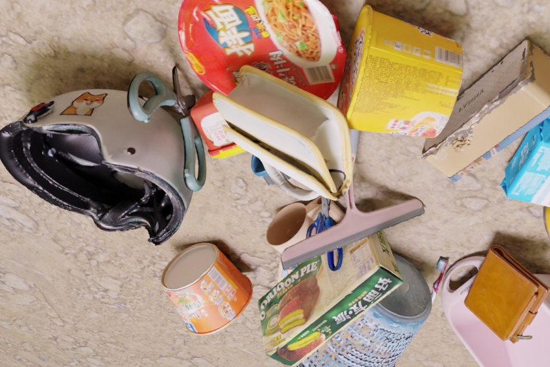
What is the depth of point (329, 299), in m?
0.88
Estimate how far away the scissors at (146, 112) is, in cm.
75.0
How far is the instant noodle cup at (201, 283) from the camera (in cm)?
110.7
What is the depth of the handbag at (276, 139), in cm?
68.6
